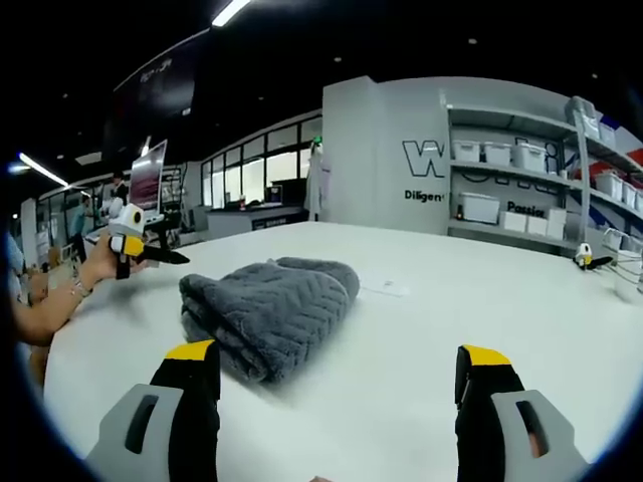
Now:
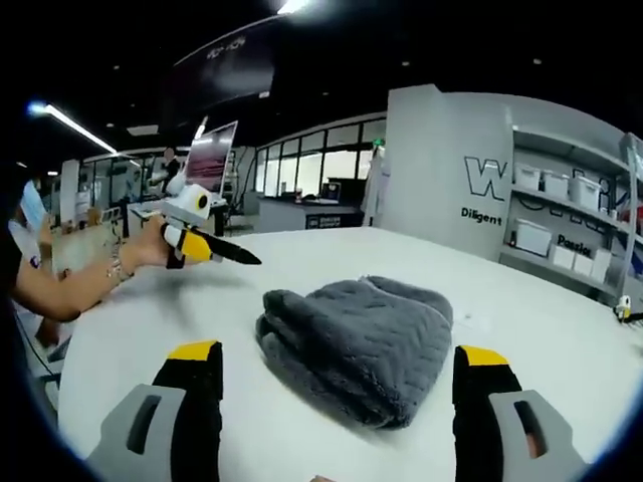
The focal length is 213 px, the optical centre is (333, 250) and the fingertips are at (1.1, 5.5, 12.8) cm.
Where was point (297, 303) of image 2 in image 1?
[196, 280]
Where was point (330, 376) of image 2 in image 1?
[218, 334]
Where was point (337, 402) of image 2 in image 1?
[227, 357]
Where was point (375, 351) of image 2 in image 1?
[246, 307]
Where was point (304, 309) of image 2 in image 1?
[200, 283]
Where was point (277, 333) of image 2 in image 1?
[188, 310]
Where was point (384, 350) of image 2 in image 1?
[255, 307]
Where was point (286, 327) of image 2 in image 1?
[193, 303]
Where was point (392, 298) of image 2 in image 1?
[288, 271]
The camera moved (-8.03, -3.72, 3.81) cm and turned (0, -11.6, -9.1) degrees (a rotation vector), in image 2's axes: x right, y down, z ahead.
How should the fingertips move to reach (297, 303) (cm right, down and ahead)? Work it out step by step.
Same point in image 1: (196, 280)
Lens distortion: too large to triangulate
Depth ≈ 19.5 cm
Right of the camera ≈ -3.4 cm
Down from the camera ≈ 5.0 cm
Offset = (right, down, depth) - fingertips = (-3.4, 5.0, 19.5) - (1.1, 5.5, 12.8) = (-4.5, -0.5, 6.7) cm
Between the fingers? no
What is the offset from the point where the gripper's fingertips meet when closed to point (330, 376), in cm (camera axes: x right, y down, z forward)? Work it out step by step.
Same point in image 1: (218, 334)
Lens distortion: too large to triangulate
Depth ≈ 15.1 cm
Right of the camera ≈ -0.3 cm
Down from the camera ≈ 10.2 cm
Offset = (right, down, depth) - fingertips = (-0.3, 10.2, 15.1) - (1.1, 5.5, 12.8) = (-1.4, 4.7, 2.3) cm
Between the fingers? no
